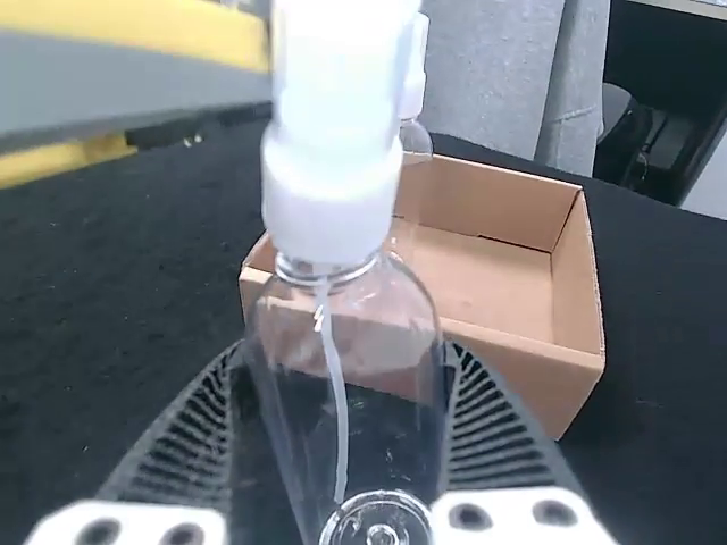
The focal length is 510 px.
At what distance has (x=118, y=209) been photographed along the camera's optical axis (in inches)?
13.22

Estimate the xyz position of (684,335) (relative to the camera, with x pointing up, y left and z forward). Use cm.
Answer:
(-3.7, -17.8, 28.2)

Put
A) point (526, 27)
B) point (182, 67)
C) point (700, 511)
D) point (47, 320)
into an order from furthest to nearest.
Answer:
point (526, 27)
point (47, 320)
point (700, 511)
point (182, 67)

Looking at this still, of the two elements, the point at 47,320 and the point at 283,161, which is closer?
the point at 283,161

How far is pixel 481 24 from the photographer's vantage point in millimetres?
608

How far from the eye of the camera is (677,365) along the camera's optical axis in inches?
10.48

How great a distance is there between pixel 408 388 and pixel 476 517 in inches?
1.27

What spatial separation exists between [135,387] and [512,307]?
198 mm

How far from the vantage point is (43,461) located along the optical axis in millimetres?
206

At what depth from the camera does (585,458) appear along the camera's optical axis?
0.731 feet

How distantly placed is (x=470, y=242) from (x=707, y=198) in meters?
1.188

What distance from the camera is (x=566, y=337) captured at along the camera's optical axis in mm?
248

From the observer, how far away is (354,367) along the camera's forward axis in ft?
0.340

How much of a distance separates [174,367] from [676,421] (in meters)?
0.236

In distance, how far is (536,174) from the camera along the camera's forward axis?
0.414 meters

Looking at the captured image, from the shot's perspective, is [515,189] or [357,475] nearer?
[357,475]

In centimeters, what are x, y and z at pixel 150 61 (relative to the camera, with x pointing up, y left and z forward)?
(2.7, 2.7, 6.8)

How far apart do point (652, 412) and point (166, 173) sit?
0.333 m

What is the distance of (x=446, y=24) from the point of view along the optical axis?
0.616m

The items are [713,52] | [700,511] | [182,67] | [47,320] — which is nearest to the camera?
[182,67]

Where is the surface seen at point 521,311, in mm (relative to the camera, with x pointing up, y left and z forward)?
(-24, -91, 286)

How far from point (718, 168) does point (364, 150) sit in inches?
54.97

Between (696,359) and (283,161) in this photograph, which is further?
(696,359)
